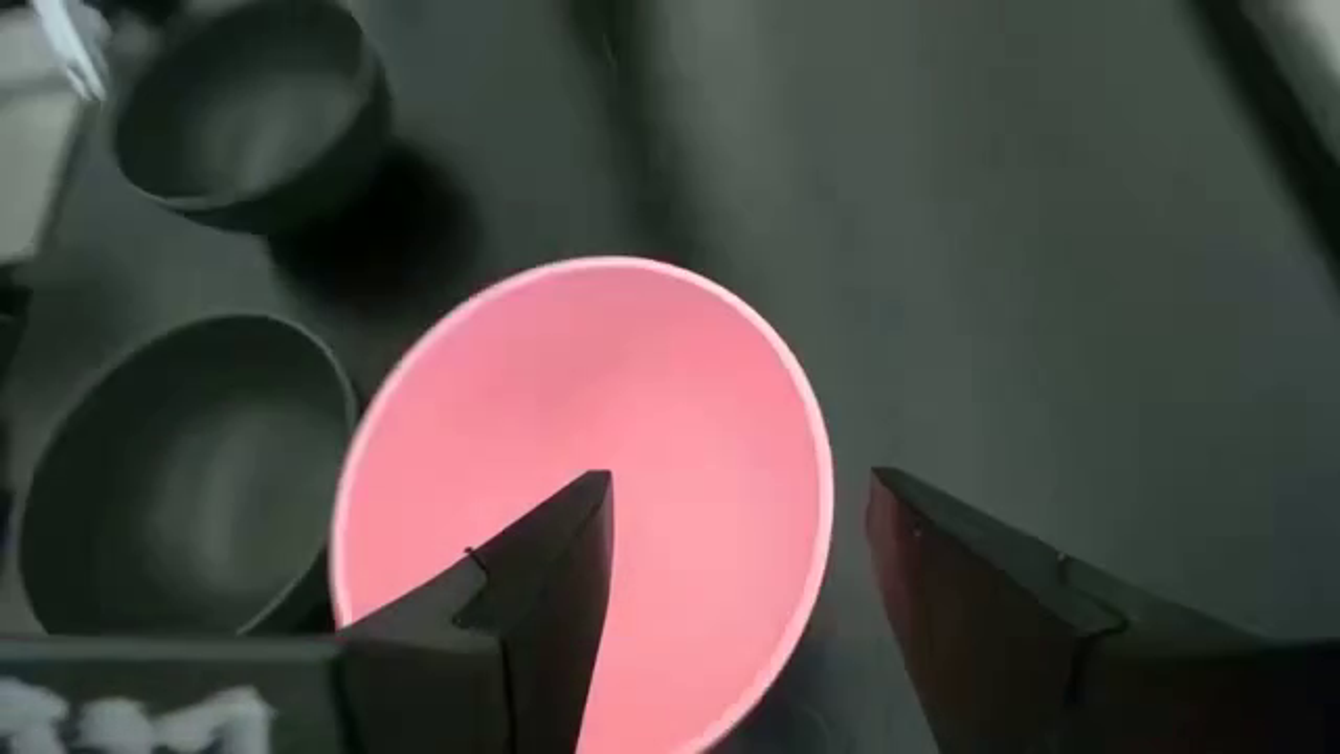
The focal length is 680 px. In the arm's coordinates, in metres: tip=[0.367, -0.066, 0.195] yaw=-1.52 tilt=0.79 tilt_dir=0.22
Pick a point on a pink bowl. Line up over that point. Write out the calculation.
Pink bowl: pixel (608, 365)
Where the gripper would land: (778, 613)
Gap right in the picture ≈ -0.054 m
Gap up in the picture ≈ 0.078 m
Picture right, in the arm's axes = (cos(yaw), sin(yaw)) = (cos(-1.52), sin(-1.52)) = (0.051, -0.999)
Picture up, in the arm's axes = (-sin(yaw), cos(yaw)) = (0.999, 0.051)
Move = gap right × picture right + gap up × picture up = -0.054 × (0.051, -0.999) + 0.078 × (0.999, 0.051) = (0.075, 0.058) m
Goal = tip + move = (0.367, -0.066) + (0.075, 0.058) = (0.442, -0.008) m
Length of the move = √(0.075² + 0.058²) = 0.095 m
Already lined up (within 0.02 m)? 0.095 ≥ 0.02, so no
